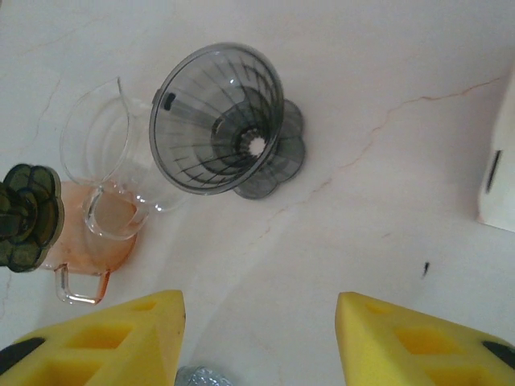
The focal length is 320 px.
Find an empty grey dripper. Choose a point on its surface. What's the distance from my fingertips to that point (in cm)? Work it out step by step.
Where the fingertips would meet: at (260, 306), depth ≈ 9.4 cm
Empty grey dripper: at (225, 121), depth ≈ 26.6 cm
Ahead = object depth − fingertip depth = 26.6 − 9.4 = 17.2 cm
Right of the fingertips ≈ -2.7 cm
Down from the fingertips ≈ -9.4 cm
Distance = √(ahead² + right² + down²) = √(17.2² + (-2.7)² + (-9.4)²) = 19.8 cm
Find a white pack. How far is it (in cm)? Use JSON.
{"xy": [500, 161], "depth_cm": 18.1}
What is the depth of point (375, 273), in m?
0.235
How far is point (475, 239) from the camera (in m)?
0.211
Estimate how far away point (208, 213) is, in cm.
30.2
